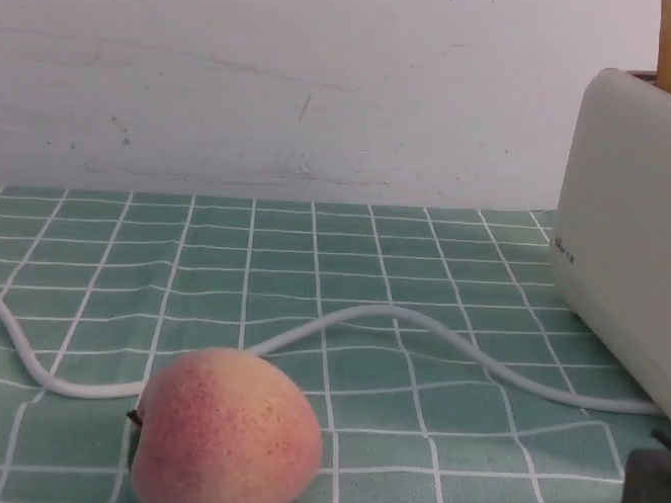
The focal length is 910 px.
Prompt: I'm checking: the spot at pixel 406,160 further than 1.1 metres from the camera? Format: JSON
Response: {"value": false}

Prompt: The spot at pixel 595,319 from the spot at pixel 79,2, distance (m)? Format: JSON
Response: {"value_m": 0.427}

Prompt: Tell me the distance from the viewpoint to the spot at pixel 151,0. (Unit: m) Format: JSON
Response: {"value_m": 0.686}

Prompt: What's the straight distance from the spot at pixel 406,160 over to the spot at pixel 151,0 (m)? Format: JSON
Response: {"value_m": 0.232}

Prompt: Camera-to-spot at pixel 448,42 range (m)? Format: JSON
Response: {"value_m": 0.725}

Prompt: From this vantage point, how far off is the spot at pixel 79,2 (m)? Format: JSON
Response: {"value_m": 0.681}

